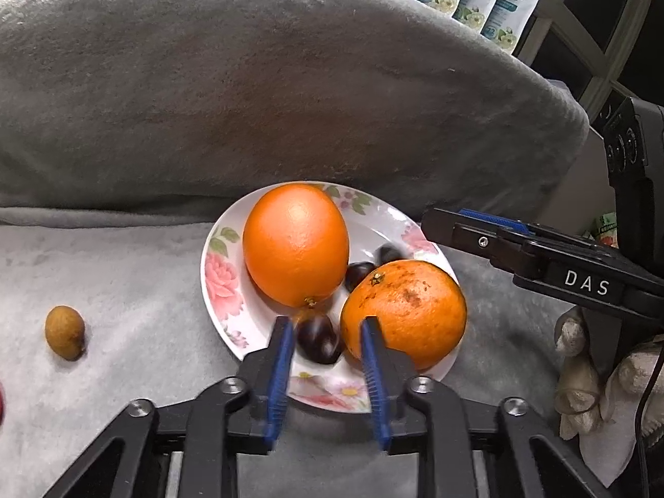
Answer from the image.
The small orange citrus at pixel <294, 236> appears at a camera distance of 16.9 cm.
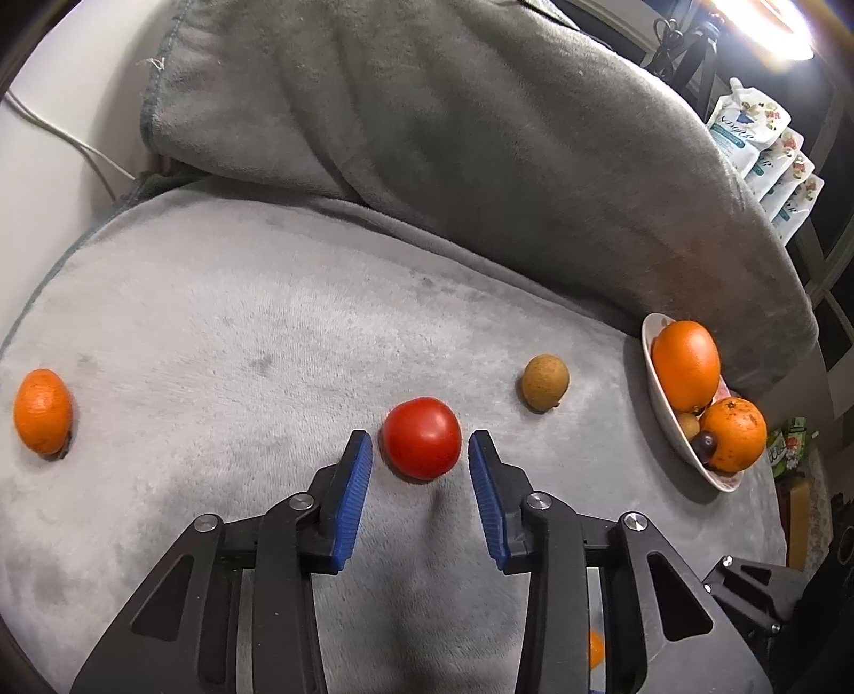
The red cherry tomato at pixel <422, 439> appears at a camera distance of 12.0 cm.
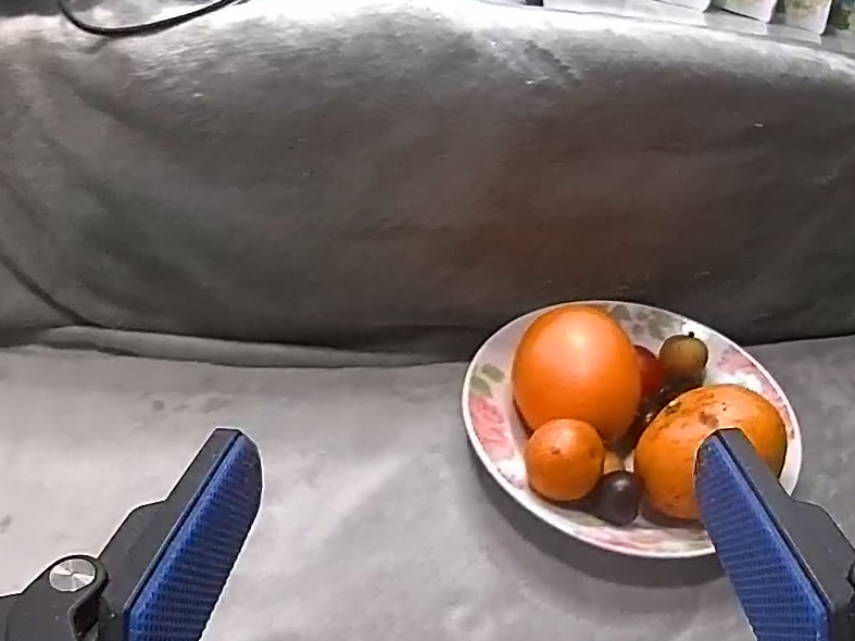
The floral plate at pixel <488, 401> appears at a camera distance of 33.5 cm.
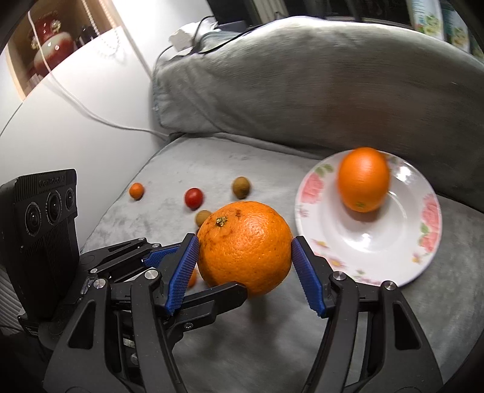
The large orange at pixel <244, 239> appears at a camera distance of 10.5 cm.
